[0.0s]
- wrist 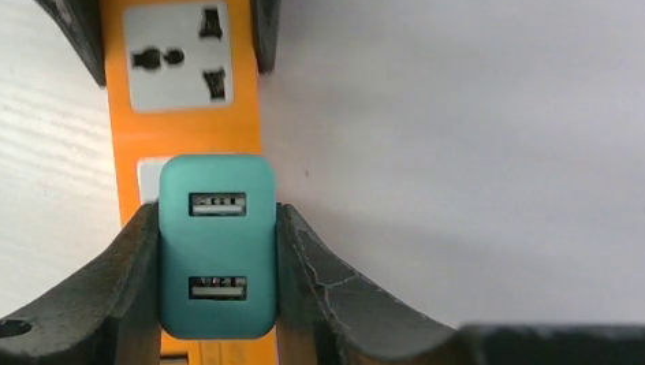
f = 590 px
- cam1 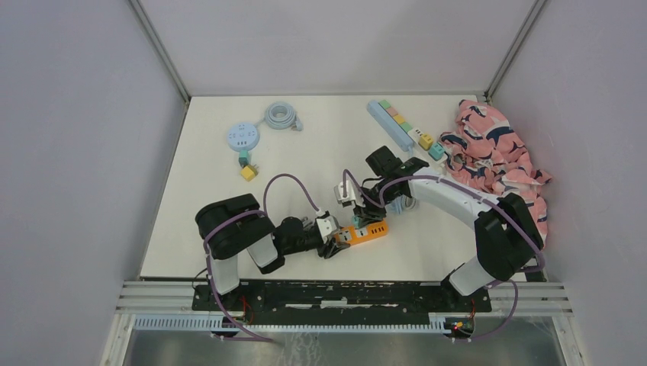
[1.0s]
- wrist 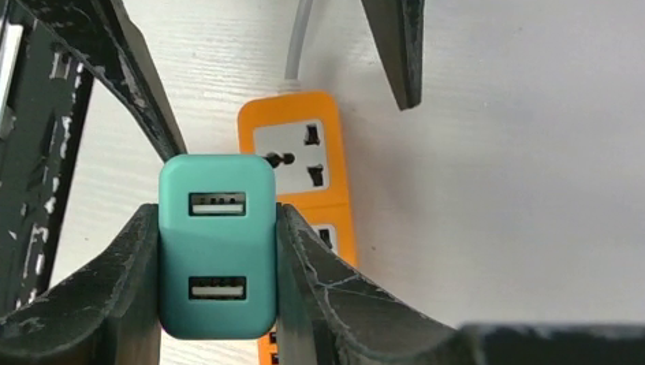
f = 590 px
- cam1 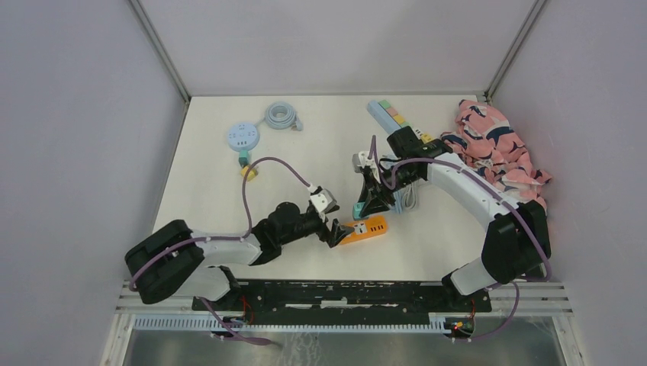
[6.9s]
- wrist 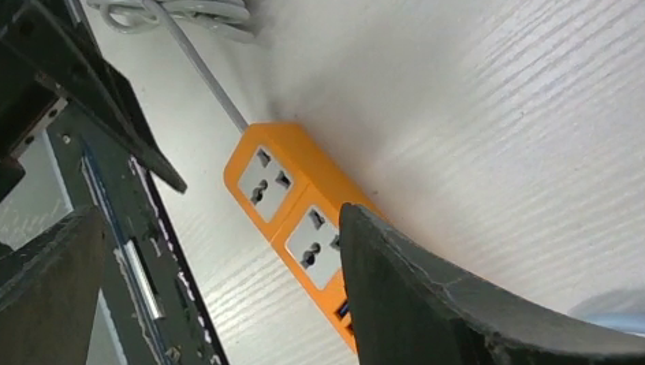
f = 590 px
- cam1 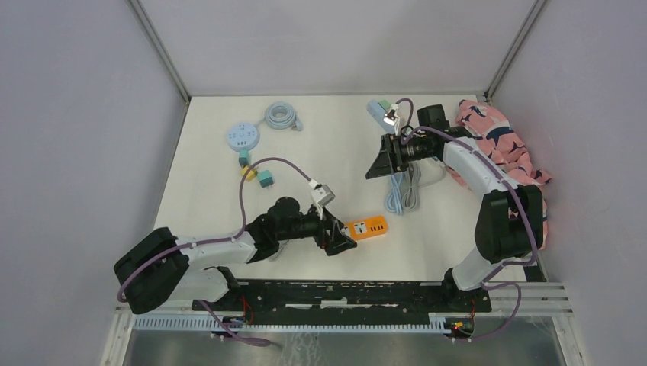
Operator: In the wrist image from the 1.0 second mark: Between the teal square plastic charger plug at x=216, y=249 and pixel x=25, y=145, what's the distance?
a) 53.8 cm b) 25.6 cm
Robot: b
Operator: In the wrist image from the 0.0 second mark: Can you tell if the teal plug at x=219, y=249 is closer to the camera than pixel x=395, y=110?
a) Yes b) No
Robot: a
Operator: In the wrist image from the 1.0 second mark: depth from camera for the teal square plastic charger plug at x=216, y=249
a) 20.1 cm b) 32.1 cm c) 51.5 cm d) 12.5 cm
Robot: d
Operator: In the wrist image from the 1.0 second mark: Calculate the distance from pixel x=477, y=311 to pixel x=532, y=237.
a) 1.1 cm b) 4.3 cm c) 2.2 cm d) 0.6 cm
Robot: b
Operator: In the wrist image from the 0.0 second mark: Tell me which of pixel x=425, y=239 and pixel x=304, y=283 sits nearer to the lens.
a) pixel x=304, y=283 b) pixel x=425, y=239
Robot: a
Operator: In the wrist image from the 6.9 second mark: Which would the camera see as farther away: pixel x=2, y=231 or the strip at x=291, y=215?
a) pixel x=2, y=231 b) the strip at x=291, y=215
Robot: a
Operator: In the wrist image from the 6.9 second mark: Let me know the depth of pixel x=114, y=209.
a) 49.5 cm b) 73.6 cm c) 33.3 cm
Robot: a
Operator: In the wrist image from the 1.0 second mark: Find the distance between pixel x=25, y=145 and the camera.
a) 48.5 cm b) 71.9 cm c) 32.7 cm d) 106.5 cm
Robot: c
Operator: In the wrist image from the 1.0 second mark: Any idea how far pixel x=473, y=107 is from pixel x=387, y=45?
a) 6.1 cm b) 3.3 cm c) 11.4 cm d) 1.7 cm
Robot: c
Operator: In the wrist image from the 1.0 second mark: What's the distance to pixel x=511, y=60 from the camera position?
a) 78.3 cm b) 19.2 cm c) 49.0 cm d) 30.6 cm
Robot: d
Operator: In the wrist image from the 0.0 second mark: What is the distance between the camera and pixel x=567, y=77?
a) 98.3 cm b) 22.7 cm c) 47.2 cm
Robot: b
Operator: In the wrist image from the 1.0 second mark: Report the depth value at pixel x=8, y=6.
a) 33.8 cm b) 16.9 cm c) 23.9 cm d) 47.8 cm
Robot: a
